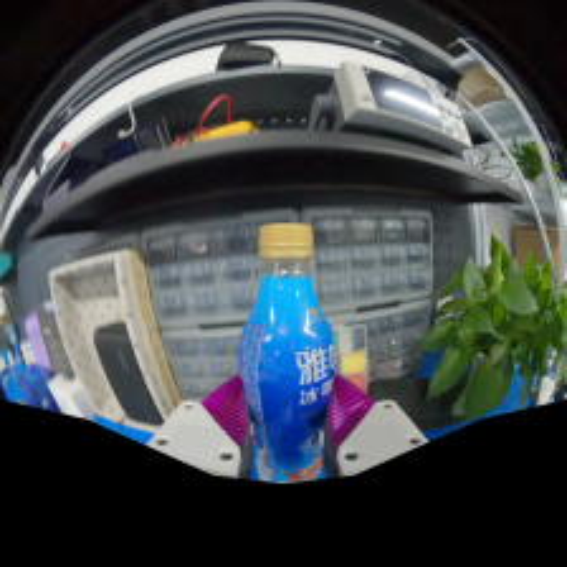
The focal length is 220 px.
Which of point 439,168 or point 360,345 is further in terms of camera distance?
point 360,345

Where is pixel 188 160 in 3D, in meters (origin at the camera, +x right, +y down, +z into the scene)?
(-0.105, -0.132, 0.197)

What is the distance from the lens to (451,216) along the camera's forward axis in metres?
0.54

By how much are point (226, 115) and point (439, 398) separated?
0.73 metres

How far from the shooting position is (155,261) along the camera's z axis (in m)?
0.34

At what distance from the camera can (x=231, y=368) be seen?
1.287 ft

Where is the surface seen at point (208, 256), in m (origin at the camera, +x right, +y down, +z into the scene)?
(-0.127, -0.042, 0.353)

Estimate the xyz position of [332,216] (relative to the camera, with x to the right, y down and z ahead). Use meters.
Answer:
(0.081, -0.111, 0.357)

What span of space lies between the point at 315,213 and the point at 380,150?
0.529 ft

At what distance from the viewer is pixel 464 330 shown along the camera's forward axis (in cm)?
26.9

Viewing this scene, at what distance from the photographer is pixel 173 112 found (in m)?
0.32

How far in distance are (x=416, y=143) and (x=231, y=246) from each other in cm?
33.9

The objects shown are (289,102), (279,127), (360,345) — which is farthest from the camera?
(279,127)

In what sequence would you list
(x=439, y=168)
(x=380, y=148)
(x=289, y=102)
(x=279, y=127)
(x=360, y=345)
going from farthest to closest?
1. (x=279, y=127)
2. (x=289, y=102)
3. (x=360, y=345)
4. (x=439, y=168)
5. (x=380, y=148)

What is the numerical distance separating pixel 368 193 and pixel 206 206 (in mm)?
410

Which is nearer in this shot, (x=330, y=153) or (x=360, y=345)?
(x=330, y=153)

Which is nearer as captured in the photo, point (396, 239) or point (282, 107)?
point (396, 239)

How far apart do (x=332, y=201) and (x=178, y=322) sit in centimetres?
44.1

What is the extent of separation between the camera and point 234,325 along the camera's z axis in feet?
1.24

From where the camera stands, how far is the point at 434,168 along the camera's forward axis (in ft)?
0.82

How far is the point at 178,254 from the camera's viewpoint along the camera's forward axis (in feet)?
1.13

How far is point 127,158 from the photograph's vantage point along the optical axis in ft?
1.13

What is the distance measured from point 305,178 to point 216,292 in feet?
0.88
